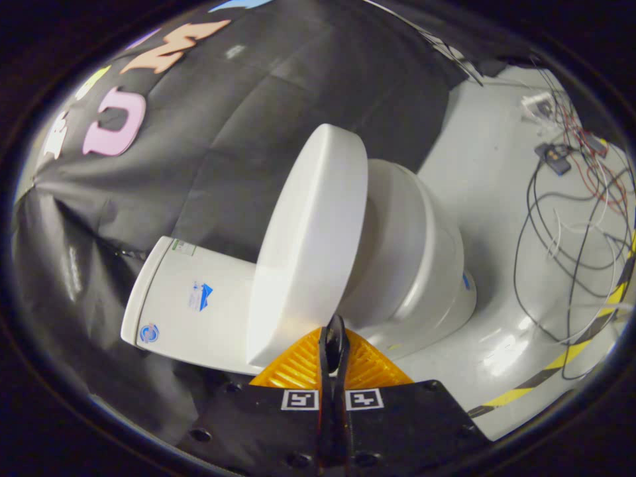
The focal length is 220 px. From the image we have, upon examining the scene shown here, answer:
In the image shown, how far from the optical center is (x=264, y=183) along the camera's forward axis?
2.148ft

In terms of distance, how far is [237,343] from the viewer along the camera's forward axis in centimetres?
38.4

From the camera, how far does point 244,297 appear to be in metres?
0.480

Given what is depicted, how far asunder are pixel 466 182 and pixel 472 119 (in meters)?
0.377

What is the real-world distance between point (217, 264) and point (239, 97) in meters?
0.549

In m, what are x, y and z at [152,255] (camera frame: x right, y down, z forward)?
(-0.407, 0.041, 0.418)

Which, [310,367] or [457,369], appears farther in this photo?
[457,369]

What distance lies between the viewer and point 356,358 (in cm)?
9.4

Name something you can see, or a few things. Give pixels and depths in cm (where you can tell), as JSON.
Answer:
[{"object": "bowl", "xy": [415, 265]}, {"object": "tank", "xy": [191, 305], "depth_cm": 39.0}]

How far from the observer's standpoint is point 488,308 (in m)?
0.365

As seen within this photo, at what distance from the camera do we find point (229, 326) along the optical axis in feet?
1.327

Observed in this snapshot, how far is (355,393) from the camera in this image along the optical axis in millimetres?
61

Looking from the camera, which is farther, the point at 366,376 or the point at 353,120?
the point at 353,120

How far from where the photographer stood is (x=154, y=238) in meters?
0.646

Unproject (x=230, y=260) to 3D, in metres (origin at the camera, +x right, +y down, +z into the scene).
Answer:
(-0.230, 0.065, 0.539)

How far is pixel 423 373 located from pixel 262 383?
574 mm

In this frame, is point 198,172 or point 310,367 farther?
point 198,172

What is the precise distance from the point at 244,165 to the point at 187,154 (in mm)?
199
